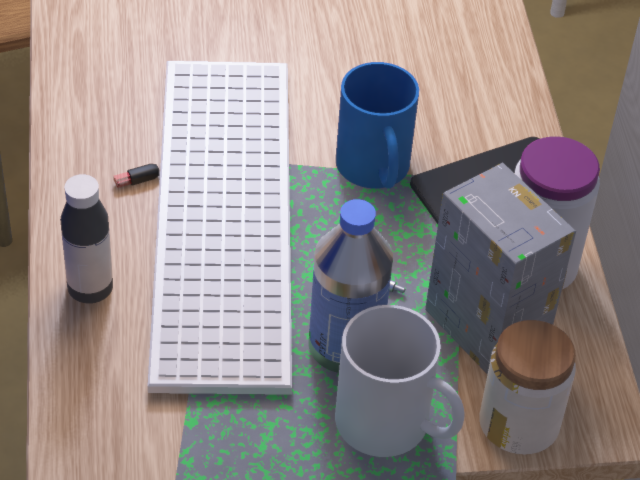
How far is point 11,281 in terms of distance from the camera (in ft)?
8.949

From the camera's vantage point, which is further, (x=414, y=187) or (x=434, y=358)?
(x=414, y=187)

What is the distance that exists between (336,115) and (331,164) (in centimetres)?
7.3

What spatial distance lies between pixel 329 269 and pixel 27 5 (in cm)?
123.8

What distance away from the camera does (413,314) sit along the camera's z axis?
1412 millimetres

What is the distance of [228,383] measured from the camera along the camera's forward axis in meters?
1.470

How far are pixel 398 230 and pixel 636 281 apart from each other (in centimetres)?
87.9

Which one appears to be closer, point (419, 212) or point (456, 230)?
point (456, 230)

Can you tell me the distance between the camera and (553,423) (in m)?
1.425

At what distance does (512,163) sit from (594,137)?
1.383 m

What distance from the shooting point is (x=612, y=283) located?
8.308 ft

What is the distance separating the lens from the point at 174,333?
1.502 m

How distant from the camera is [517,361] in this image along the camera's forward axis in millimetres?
1384

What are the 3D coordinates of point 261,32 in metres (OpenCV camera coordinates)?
(-0.065, -0.231, 1.815)

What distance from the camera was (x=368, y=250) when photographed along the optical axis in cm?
140.2

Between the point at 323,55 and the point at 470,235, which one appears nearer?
the point at 470,235

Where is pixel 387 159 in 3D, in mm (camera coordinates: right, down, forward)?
(67, -80, 1632)
